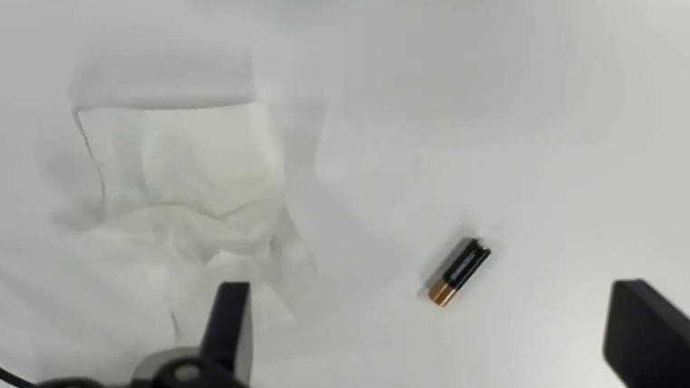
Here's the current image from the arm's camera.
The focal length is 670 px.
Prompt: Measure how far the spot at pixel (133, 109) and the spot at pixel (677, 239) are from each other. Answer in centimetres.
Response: Roughly 35.7 cm

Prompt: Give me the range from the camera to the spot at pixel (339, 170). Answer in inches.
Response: Roughly 16.1 in

